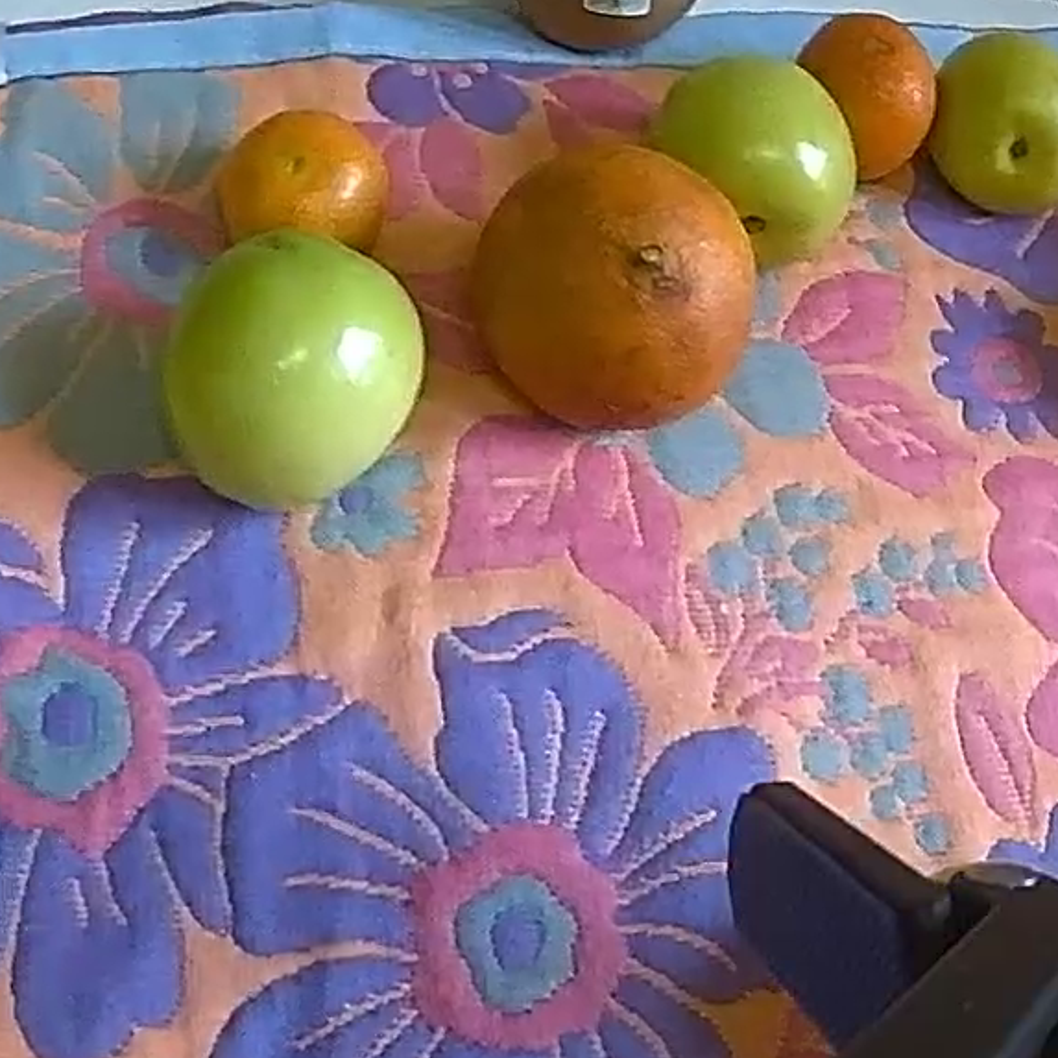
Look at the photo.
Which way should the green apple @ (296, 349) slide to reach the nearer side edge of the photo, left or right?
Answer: left
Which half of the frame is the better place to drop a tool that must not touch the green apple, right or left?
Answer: right
